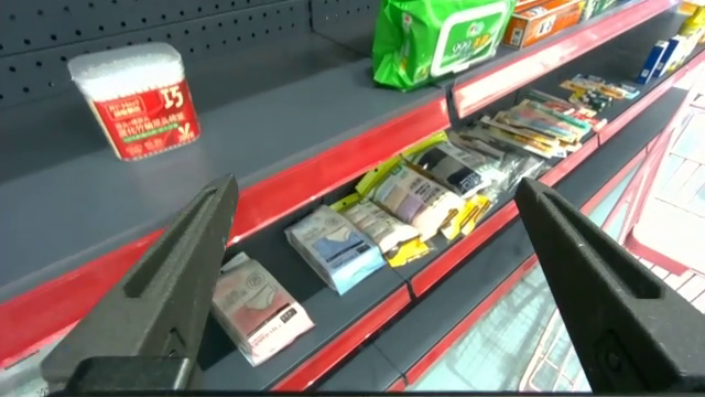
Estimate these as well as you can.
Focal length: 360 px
Q: Could you estimate how far the surface at [61, 240] is from the camera (centimetres)? Digits only.
A: 28.7
Q: distance camera the surface at [651, 28]
Give it in centimetres. Digits only.
A: 164.1
Q: Guess how far the surface at [386, 349] is from the lens. Give it in centimetres. Digits only.
A: 101.8
Q: If I'm looking through this camera, how far away is the surface at [543, 165] (centimetres)? Digits only.
A: 96.1
Q: How far does the camera sit from the surface at [372, 258] (centimetres)? Digits only.
A: 73.9
